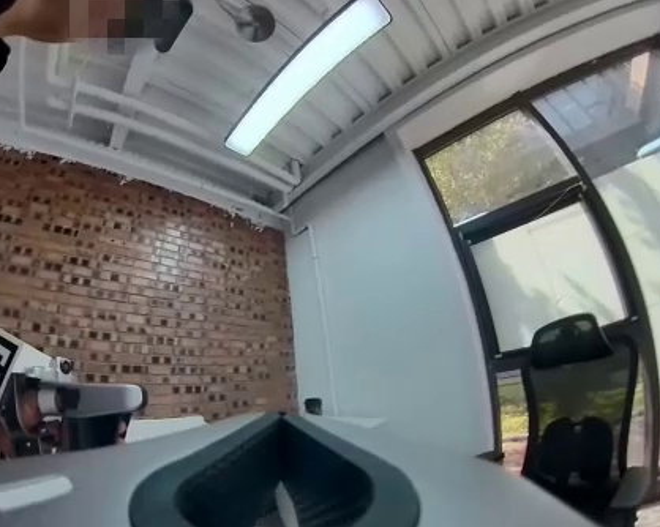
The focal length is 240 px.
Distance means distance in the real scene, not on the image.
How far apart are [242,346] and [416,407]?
1.21 metres

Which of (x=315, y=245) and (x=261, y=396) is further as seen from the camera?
(x=315, y=245)

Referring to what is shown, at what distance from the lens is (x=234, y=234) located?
1912 millimetres

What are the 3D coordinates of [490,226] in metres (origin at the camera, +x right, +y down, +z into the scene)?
(1.014, -0.251, 1.435)

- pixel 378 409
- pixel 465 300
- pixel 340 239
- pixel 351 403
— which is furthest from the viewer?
pixel 340 239

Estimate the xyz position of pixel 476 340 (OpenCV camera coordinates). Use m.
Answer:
(0.779, 0.376, 1.158)

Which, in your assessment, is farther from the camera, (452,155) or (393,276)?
(452,155)

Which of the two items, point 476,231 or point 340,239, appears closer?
point 476,231

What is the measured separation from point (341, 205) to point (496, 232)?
44.50 inches

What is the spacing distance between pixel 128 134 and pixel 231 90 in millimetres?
927

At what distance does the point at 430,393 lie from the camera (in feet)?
3.85

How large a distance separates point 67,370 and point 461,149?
2.26 meters

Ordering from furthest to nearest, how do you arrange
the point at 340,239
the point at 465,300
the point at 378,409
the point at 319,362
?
1. the point at 340,239
2. the point at 319,362
3. the point at 378,409
4. the point at 465,300

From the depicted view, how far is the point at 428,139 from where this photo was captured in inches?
72.16

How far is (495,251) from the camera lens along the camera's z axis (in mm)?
1447

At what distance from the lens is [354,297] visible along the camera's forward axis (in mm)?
1675

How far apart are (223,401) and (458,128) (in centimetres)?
260.9

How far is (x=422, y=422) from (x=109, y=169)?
260.0 centimetres

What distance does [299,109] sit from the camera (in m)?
1.75

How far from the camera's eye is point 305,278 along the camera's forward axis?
80.52 inches

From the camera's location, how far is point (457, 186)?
1681 mm

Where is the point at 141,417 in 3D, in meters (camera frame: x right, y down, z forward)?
(-1.004, 0.825, 0.879)

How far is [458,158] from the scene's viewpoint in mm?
1715
